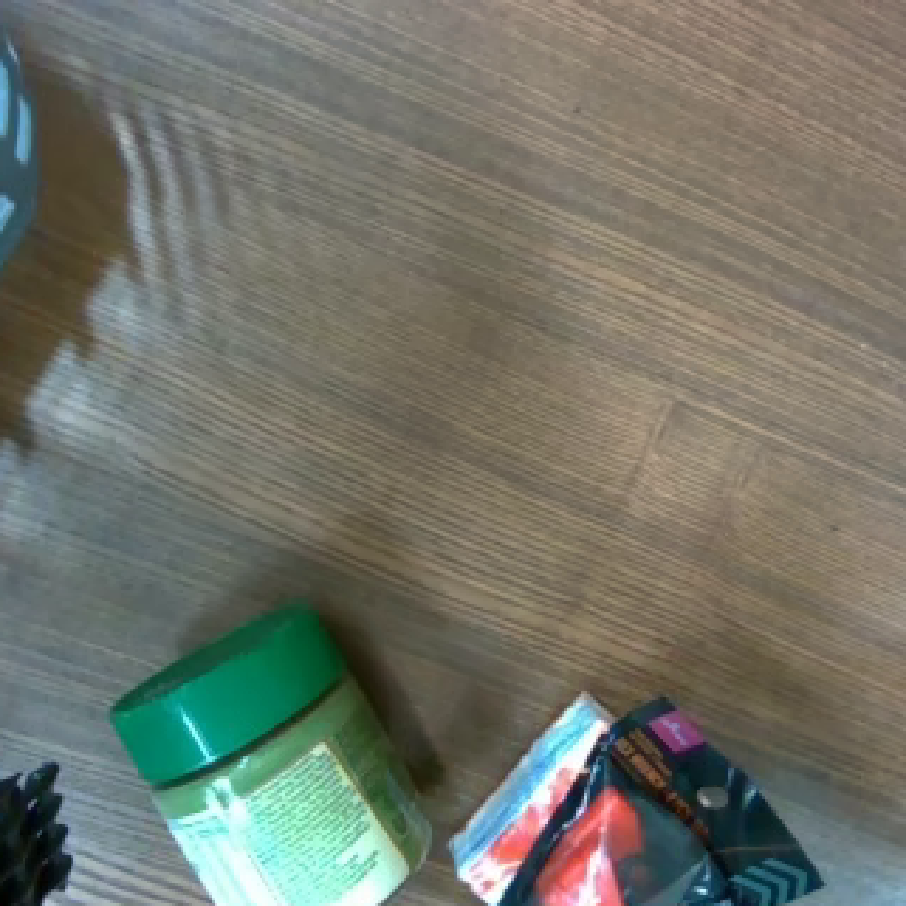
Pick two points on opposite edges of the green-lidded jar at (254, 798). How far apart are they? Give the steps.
True size ~ 6.2 cm
Opposite edges: (180, 840), (379, 729)
Size in pixels = sqrt((379 - 180)**2 + (840 - 729)**2) = 228 px
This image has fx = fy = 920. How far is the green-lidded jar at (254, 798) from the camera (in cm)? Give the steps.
Distance from the camera = focal length * true size / size in pixels = 920 * 6.2 / 228 = 25.0 cm
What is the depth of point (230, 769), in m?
0.243
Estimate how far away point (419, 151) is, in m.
0.305
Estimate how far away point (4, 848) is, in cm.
8.9
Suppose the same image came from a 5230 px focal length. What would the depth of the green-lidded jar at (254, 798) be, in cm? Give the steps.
Distance from the camera = focal length * true size / size in pixels = 5230 * 6.2 / 228 = 142.2 cm
